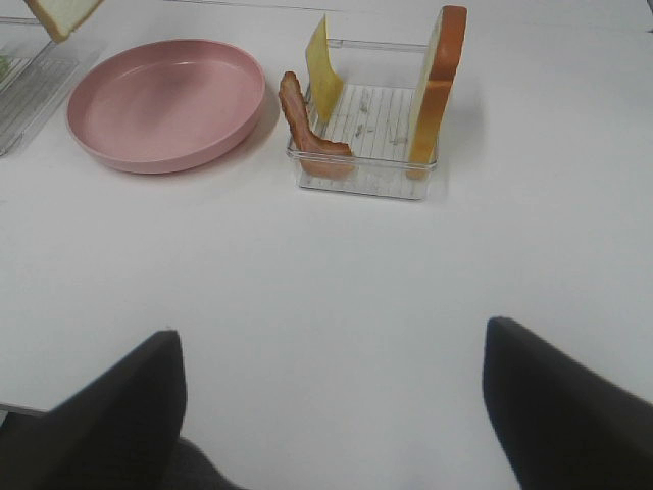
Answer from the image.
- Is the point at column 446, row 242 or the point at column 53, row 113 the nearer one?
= point at column 446, row 242
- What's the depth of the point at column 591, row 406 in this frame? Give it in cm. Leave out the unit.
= 8.0
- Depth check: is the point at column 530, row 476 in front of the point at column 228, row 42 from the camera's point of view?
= yes
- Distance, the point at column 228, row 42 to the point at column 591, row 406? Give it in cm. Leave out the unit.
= 64.7
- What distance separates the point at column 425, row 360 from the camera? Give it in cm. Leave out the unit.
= 36.9
